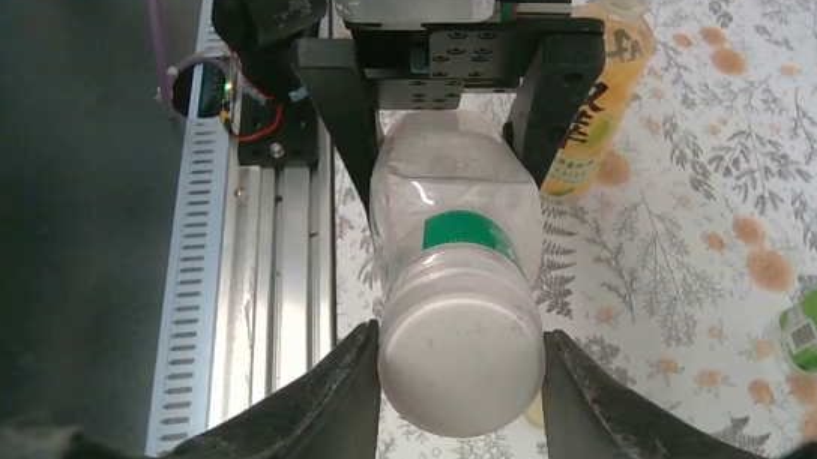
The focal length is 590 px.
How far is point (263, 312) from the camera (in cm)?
46.5
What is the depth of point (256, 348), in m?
0.45
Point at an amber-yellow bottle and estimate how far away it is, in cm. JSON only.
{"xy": [621, 3], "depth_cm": 37.1}
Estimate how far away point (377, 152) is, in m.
0.24
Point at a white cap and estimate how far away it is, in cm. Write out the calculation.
Pixel: (463, 348)
Edge pixels: (461, 245), (461, 437)
Apparent size = 437 - 245 = 192 px
Physical size ~ 4.7 cm
Distance = focal length * physical size / apparent size = 590 * 4.7 / 192 = 14.4 cm
